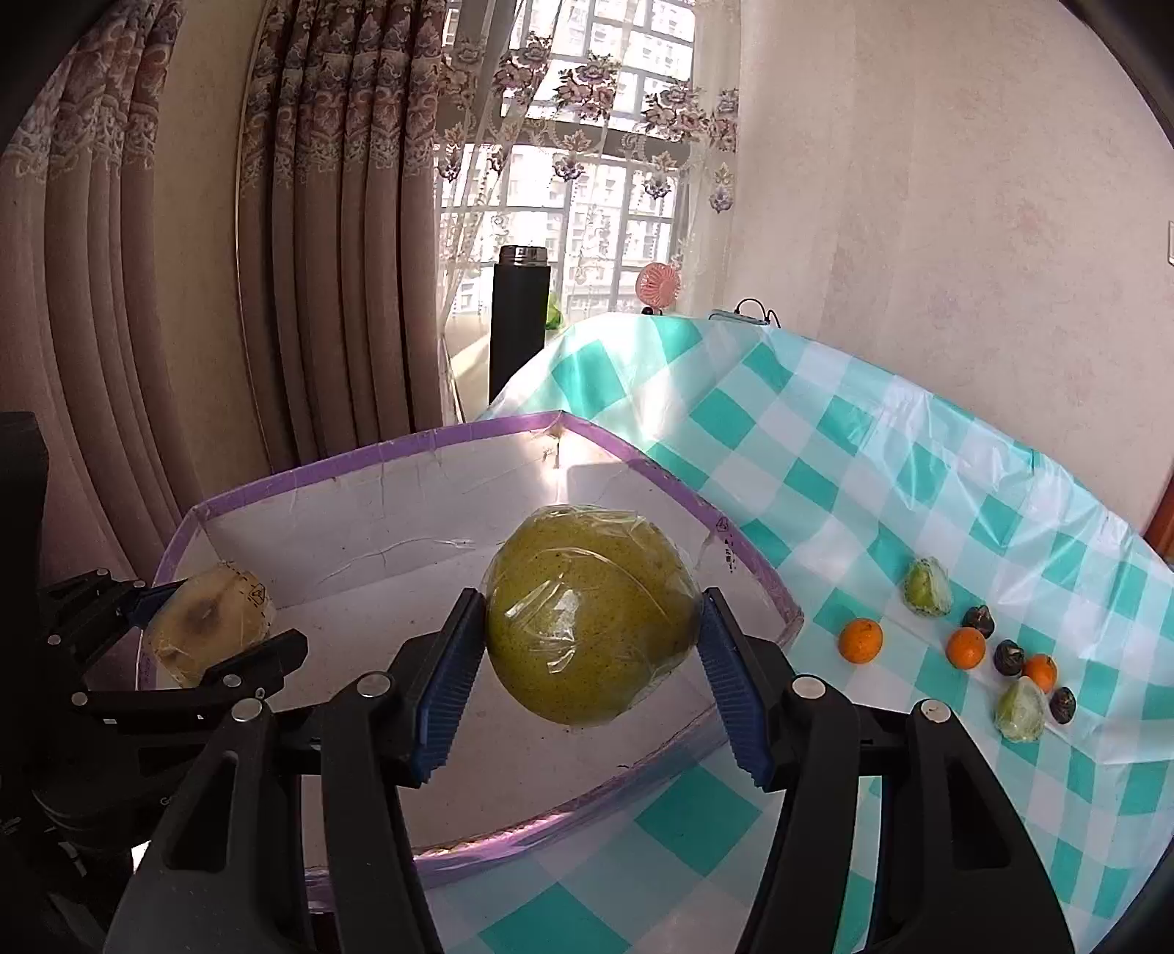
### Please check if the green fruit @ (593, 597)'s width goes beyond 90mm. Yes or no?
no

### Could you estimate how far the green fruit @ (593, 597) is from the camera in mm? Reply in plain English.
In camera coordinates, the green fruit @ (593, 597) has a depth of 101mm.

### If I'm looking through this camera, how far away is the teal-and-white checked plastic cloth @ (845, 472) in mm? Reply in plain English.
The camera is separated from the teal-and-white checked plastic cloth @ (845, 472) by 440mm.

